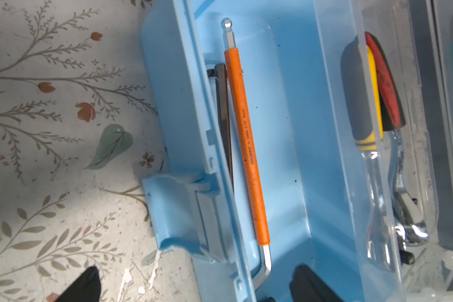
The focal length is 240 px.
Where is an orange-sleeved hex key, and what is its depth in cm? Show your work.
Location: (234, 69)
Endpoints: (233, 33), (264, 281)
Span in pixels = √((264 − 233)² + (281 − 33)²) = 250 px
Physical span ≈ 20.0 cm
Depth = focal length × physical span ÷ span in pixels = 240 × 20.0 ÷ 250 = 19.2 cm
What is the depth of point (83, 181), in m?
0.147
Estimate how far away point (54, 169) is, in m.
0.139
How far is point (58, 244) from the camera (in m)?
0.139
